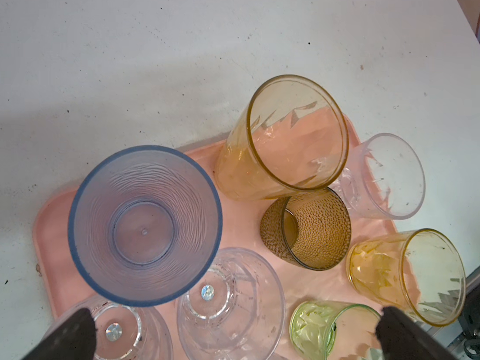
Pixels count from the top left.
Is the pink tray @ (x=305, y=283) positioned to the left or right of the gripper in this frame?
Right for the pink tray @ (x=305, y=283).
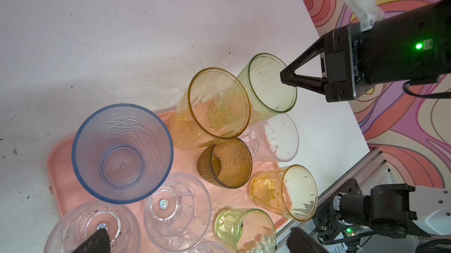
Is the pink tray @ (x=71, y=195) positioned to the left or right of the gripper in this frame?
Left for the pink tray @ (x=71, y=195).
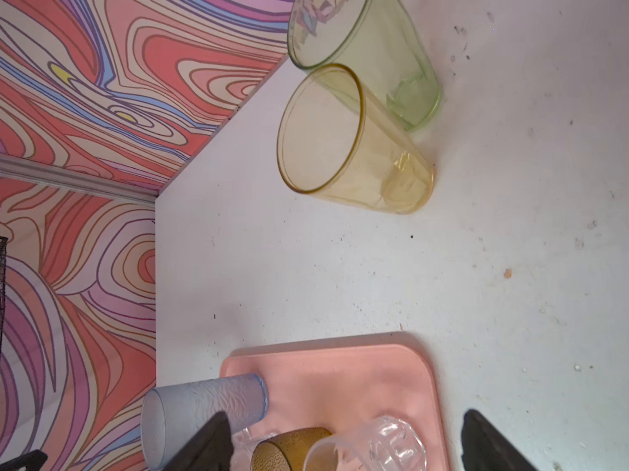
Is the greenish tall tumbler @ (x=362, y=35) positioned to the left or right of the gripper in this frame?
Right for the greenish tall tumbler @ (x=362, y=35).
